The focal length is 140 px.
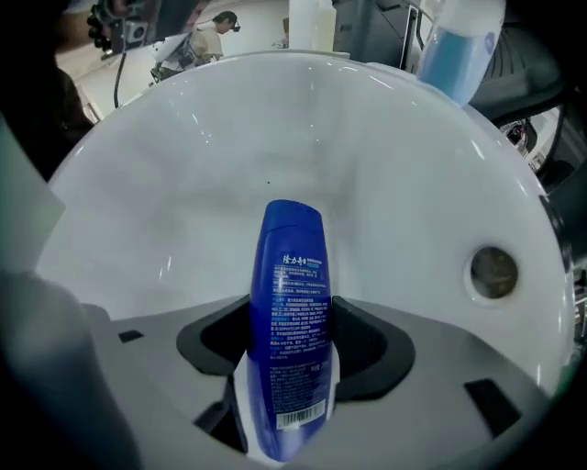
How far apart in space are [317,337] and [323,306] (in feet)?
0.058

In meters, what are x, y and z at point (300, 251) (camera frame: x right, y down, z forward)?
(0.003, 0.011, 0.075)

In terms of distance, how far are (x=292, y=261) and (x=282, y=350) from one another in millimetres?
46

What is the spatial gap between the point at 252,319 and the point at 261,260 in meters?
0.033

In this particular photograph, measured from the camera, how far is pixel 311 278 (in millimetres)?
71

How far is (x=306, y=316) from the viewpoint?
64 millimetres

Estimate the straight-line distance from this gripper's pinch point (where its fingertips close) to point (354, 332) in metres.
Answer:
0.060

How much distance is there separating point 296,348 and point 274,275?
3.9cm

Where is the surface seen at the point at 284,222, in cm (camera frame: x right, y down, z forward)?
(-0.6, -0.5, 8.3)

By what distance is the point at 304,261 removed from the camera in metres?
0.073

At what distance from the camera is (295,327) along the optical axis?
6.1cm

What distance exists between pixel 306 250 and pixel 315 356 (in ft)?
0.195

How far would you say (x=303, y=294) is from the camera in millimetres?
67

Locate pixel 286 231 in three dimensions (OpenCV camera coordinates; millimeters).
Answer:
(-5, 0, 80)

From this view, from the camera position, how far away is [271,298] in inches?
2.55

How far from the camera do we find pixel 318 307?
69mm

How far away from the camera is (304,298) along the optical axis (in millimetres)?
66

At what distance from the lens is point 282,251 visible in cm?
7.5
